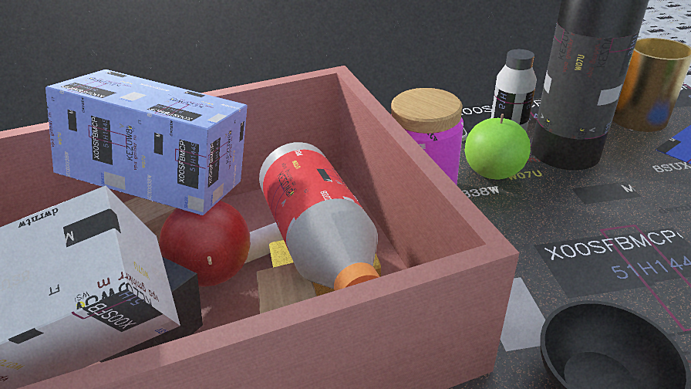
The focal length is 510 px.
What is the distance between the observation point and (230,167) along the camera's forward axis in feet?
1.35

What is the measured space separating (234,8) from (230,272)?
645 millimetres

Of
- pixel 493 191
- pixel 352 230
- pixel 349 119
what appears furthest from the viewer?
pixel 493 191

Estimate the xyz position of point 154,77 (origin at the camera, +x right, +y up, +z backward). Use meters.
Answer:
(-0.356, 0.218, -0.959)

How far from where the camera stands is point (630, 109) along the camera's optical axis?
62.3 centimetres

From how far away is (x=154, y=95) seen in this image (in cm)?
39.2

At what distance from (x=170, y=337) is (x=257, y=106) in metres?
0.24

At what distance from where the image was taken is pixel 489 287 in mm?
314

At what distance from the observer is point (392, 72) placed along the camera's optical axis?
102.7 cm

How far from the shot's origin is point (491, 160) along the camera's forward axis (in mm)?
528

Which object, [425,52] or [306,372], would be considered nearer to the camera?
[306,372]

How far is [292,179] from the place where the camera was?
395mm

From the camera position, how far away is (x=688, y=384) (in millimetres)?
324

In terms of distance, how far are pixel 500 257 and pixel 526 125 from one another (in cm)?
37.6

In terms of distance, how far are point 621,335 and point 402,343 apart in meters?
0.18

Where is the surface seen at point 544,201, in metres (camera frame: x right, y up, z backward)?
(0.206, -0.007, -0.531)

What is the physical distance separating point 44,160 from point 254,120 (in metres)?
0.19

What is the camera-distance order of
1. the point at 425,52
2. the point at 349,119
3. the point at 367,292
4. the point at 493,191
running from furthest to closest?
the point at 425,52
the point at 493,191
the point at 349,119
the point at 367,292

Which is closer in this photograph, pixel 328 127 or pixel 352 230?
pixel 352 230

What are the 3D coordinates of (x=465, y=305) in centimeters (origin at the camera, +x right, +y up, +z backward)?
(7.4, -6.8, -31.6)

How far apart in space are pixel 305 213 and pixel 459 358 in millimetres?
144

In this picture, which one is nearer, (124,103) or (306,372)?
(306,372)

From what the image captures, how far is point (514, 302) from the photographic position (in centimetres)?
42.8
